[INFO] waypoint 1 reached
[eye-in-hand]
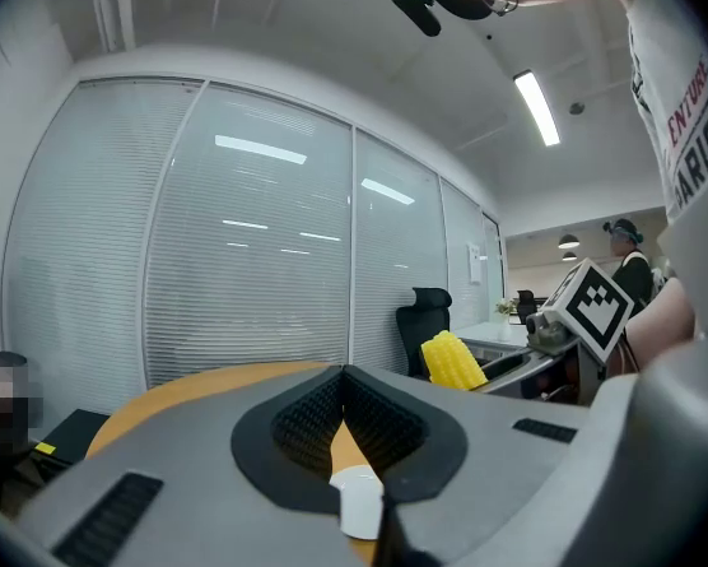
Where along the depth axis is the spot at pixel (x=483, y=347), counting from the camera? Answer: 1.23 m.
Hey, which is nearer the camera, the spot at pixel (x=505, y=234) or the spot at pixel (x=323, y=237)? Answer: The spot at pixel (x=323, y=237).
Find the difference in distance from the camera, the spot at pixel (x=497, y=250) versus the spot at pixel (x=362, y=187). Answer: 1.51 m.
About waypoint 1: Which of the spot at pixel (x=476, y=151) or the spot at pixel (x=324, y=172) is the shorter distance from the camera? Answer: The spot at pixel (x=324, y=172).
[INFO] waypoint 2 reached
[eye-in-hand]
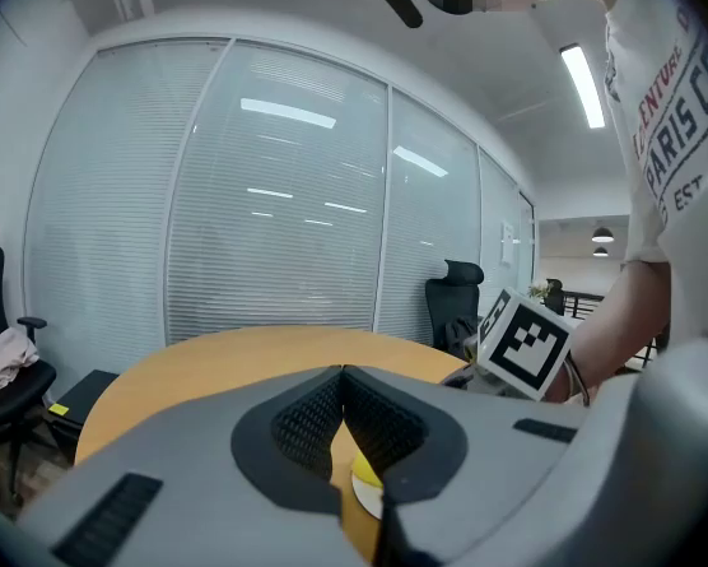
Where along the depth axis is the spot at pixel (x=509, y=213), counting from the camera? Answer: 1.82 m.
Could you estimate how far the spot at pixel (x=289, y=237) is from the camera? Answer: 0.84 m.
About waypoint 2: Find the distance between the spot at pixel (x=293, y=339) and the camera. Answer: 0.70 m.
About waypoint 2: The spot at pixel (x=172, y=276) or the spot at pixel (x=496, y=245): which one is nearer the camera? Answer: The spot at pixel (x=172, y=276).
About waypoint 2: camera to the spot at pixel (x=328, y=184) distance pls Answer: 0.89 m.
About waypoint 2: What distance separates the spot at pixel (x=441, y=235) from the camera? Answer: 1.26 m.
